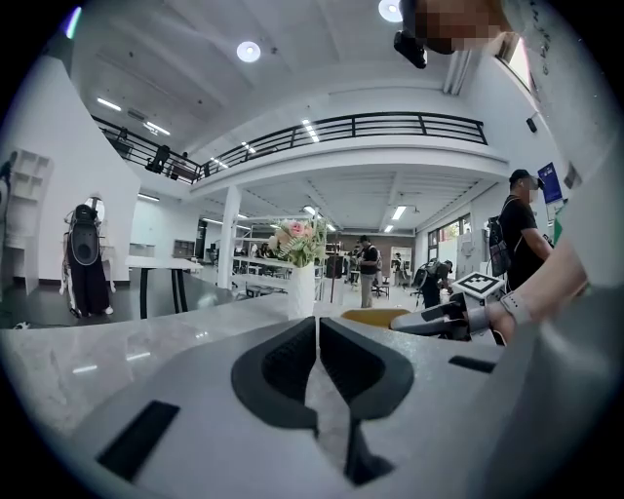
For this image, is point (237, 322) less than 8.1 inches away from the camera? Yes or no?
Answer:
No
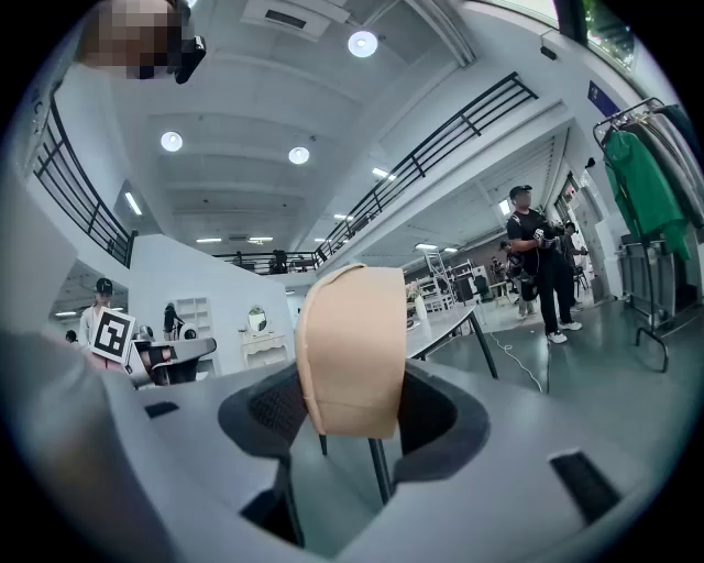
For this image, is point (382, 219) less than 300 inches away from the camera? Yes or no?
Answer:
Yes
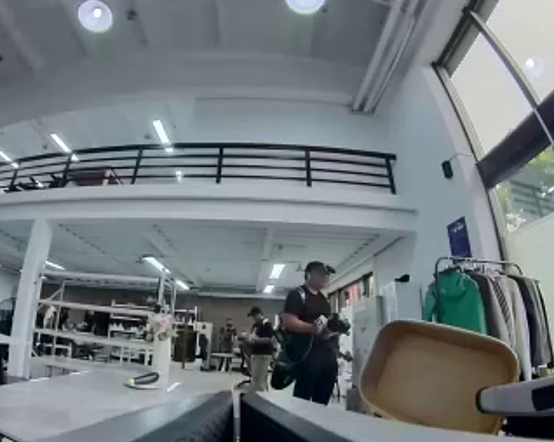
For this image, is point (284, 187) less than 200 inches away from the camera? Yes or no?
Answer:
Yes
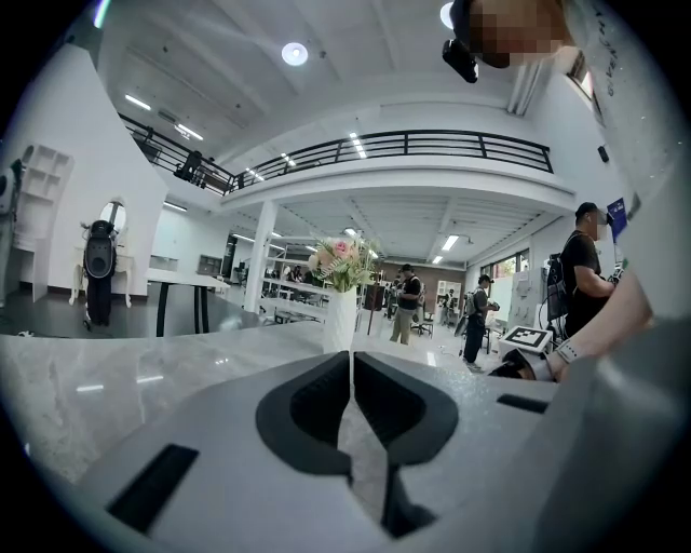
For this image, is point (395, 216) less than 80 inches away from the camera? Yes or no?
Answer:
No
